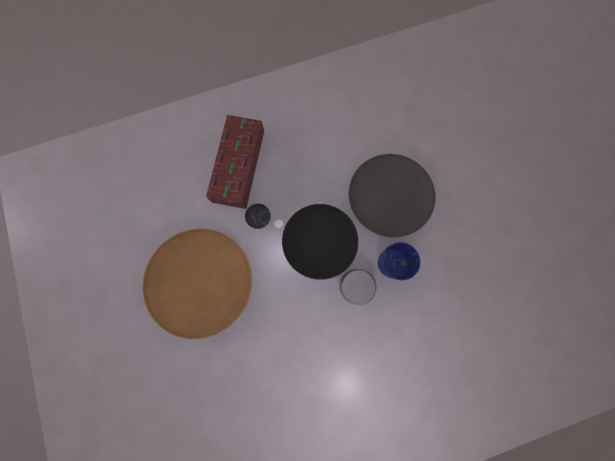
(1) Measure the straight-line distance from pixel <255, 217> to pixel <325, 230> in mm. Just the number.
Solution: 183
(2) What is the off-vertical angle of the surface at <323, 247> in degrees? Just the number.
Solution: 90
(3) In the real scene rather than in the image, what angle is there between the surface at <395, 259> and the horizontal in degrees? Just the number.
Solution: 0
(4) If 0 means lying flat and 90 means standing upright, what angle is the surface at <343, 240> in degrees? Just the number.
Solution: 39
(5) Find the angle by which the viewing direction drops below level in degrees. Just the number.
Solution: 80
